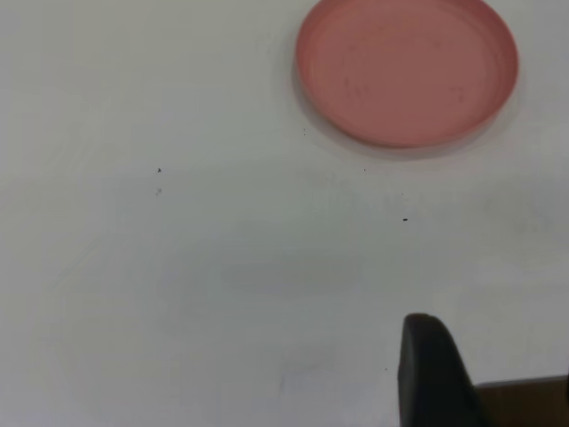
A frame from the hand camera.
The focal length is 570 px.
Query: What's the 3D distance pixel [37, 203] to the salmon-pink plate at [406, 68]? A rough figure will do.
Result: 348 mm.
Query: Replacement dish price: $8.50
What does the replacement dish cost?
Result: It costs $8.50
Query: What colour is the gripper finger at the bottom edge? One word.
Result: Black
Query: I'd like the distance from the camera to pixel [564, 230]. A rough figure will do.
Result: 463 mm.
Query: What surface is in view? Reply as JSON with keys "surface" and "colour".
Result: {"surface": "tabletop", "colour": "white"}
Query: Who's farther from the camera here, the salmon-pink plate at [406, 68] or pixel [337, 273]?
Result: The salmon-pink plate at [406, 68].
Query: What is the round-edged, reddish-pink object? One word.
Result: Plate
